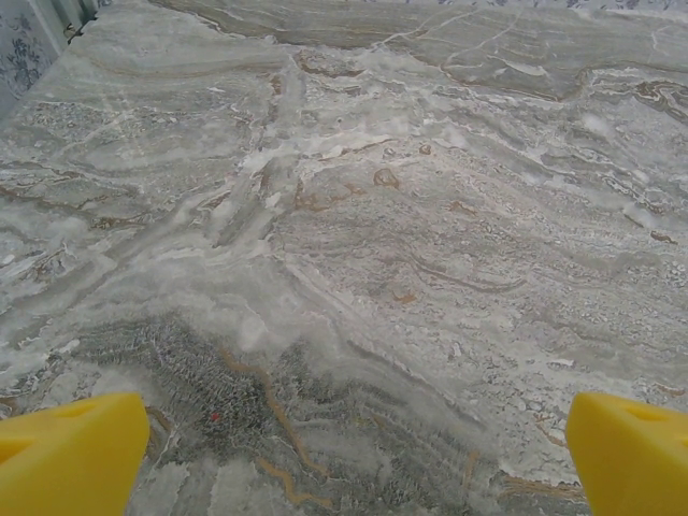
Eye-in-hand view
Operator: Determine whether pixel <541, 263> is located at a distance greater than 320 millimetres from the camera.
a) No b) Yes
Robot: a) No
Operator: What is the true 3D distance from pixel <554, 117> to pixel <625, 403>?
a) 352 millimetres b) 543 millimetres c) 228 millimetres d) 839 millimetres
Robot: c) 228 millimetres
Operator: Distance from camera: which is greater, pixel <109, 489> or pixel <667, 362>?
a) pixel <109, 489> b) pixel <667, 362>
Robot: b) pixel <667, 362>
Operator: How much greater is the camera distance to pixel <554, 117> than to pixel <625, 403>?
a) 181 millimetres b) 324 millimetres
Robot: a) 181 millimetres
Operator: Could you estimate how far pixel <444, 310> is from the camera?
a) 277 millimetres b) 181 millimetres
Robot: b) 181 millimetres
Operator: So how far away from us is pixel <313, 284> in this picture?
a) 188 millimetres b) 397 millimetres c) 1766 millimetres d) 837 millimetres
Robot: a) 188 millimetres
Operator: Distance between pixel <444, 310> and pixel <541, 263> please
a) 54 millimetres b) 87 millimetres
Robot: a) 54 millimetres
